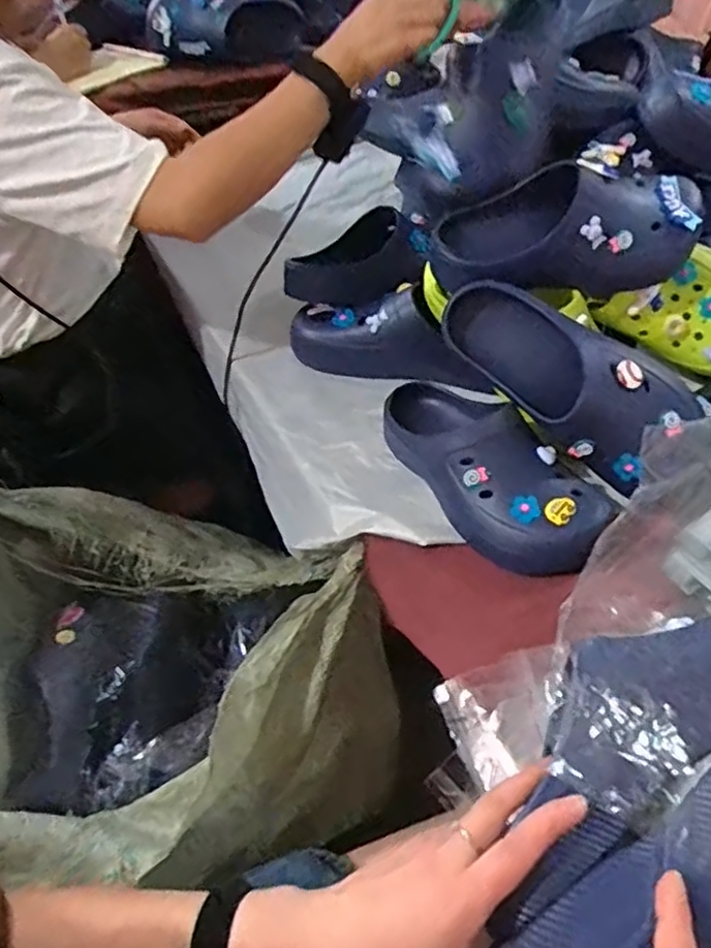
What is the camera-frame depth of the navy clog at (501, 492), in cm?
63.5
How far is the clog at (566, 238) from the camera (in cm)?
67.0
